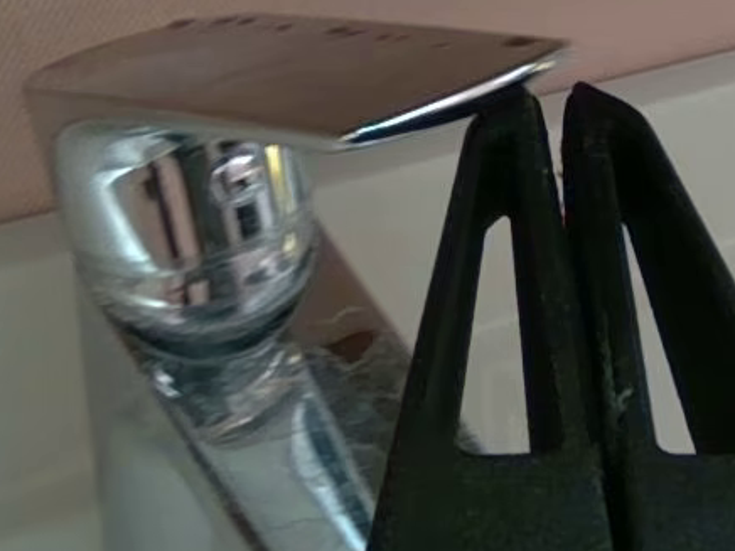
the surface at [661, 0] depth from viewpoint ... 0.312 metres
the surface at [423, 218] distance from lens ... 0.323 metres
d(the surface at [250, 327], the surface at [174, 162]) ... 0.032 metres
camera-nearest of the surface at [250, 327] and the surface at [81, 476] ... The surface at [250, 327]
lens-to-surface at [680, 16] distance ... 0.320 metres
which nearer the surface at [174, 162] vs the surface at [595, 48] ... The surface at [174, 162]
